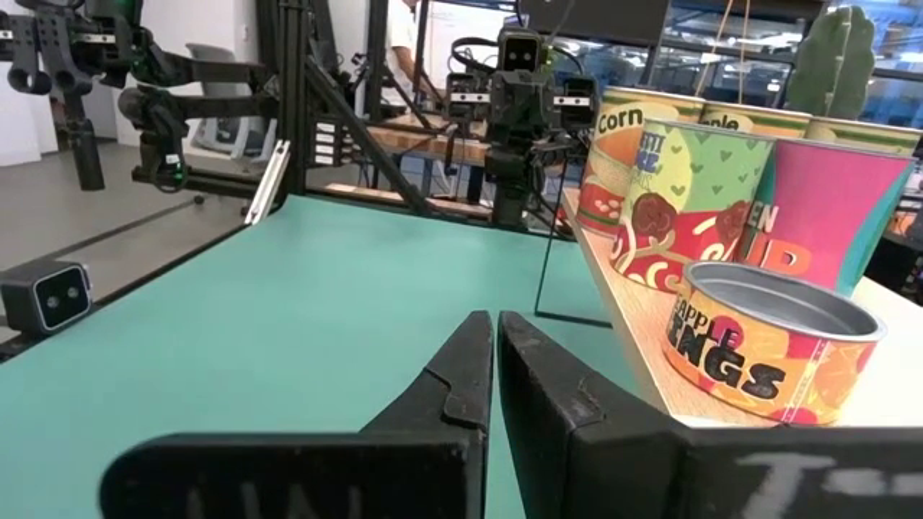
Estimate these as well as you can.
[request] What's the biggest dimension of the chicken soup can at (700, 165)? [cm] Leave out the unit.
[reply] 8.3
[request] What's the depth of the pink-labelled can at (831, 186) in this frame? [cm] Leave out the unit.
[reply] 21.9
[request] Let me know the depth of the chicken soup can at (700, 165). [cm] Leave out the unit.
[reply] 22.1
